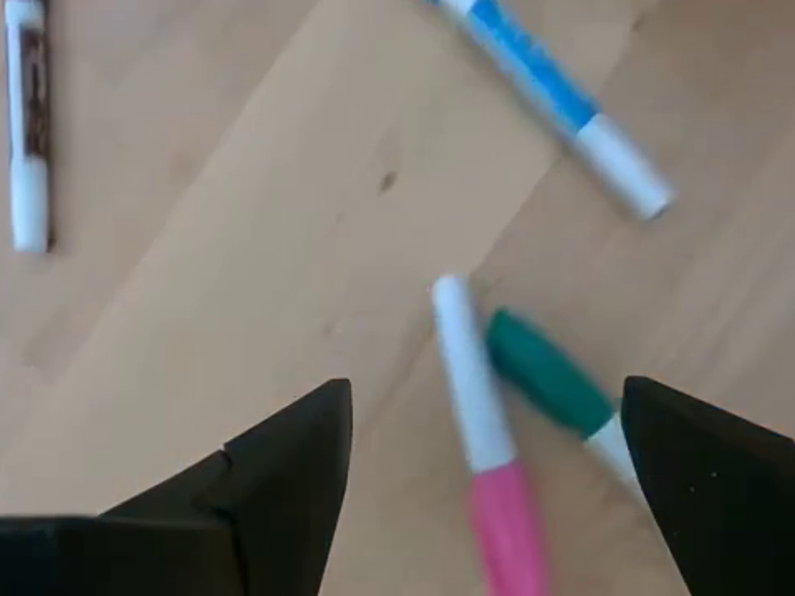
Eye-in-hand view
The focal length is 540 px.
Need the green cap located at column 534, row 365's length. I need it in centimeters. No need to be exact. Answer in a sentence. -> It's 4 centimeters long.
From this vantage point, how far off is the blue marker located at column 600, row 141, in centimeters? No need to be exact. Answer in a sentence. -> That's 14 centimeters.
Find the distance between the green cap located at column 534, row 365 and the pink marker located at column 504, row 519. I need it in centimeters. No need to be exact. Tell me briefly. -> Around 4 centimeters, point to point.
